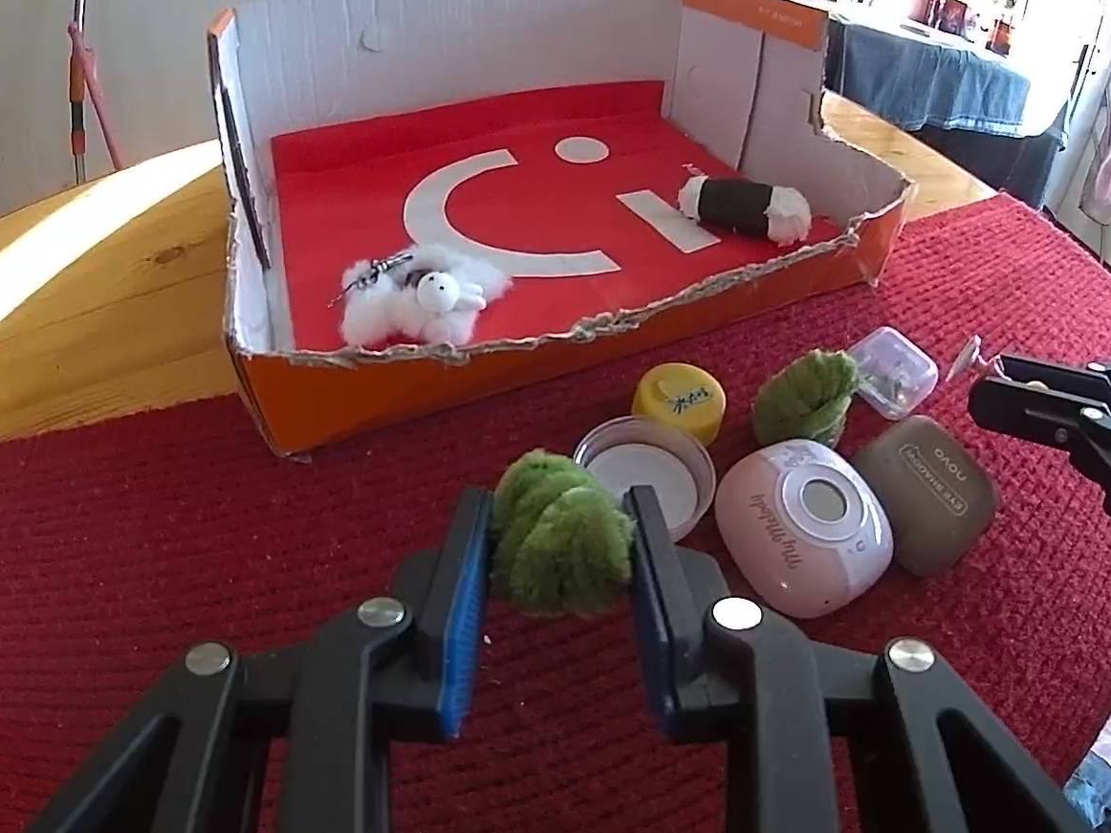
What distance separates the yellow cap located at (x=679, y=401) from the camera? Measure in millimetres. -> 184 millimetres
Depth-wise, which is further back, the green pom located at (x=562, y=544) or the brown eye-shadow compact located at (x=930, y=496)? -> The brown eye-shadow compact
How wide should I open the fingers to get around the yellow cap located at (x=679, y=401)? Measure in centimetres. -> 3.0 centimetres
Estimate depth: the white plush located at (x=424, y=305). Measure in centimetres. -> 19.5 centimetres
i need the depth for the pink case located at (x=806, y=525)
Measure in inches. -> 5.4 inches
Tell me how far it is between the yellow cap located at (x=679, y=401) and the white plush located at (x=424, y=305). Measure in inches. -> 3.6 inches
